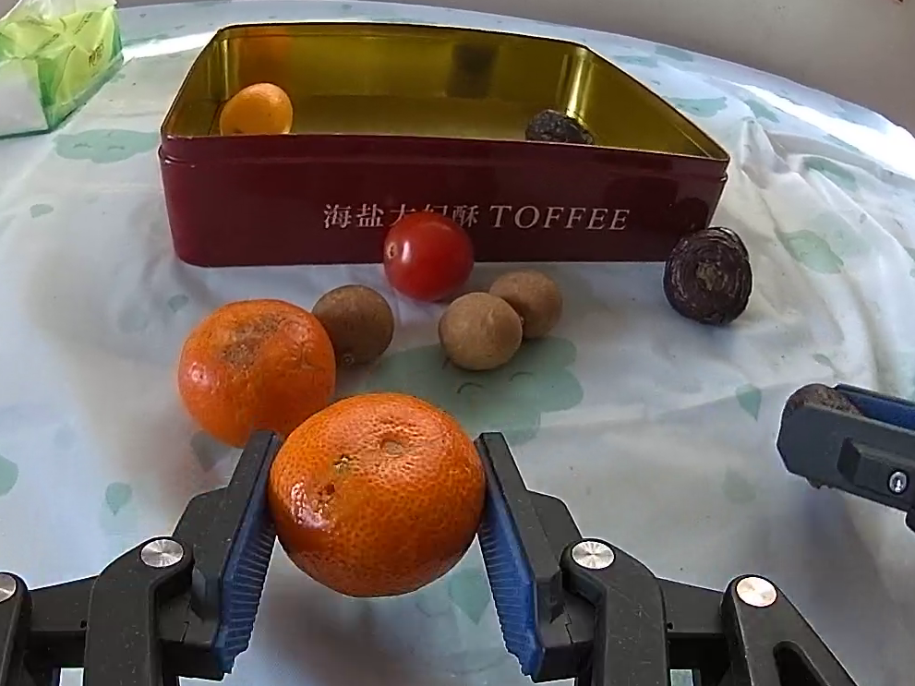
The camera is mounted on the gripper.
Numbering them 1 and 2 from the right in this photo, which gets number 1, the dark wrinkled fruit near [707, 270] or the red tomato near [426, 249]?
the dark wrinkled fruit
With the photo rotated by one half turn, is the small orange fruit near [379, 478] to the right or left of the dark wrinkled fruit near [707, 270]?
right
